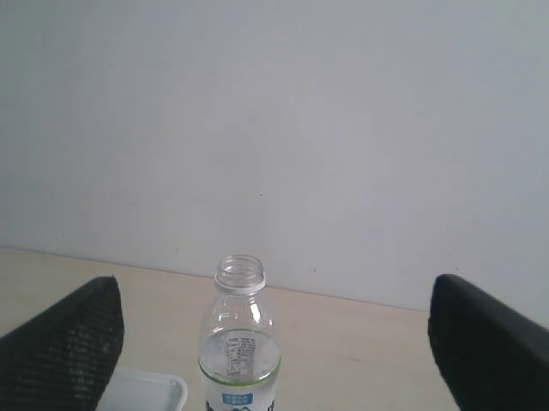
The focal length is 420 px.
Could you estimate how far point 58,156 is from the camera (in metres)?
0.703

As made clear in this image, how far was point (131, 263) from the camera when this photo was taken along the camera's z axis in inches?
29.92

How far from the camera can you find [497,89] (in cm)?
53.2

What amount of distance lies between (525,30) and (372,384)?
46.0 centimetres

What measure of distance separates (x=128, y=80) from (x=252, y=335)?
0.446 m

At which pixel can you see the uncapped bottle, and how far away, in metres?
(238, 343), 0.338 metres

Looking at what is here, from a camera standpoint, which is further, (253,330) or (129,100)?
(129,100)

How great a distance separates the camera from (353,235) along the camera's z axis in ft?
2.130

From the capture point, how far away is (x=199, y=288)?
701 millimetres

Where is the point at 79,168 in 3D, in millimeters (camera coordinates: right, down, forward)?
(-321, -33, 704)

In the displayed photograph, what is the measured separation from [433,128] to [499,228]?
0.174 m

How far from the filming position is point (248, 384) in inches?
13.13

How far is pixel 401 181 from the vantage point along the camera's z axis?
1.976 ft

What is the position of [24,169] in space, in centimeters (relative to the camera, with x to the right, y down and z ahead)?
(-42.3, -3.1, 72.7)

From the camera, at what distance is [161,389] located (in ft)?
1.627

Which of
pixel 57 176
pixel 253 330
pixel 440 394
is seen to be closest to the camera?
pixel 253 330

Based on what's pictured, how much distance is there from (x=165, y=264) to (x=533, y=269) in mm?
578
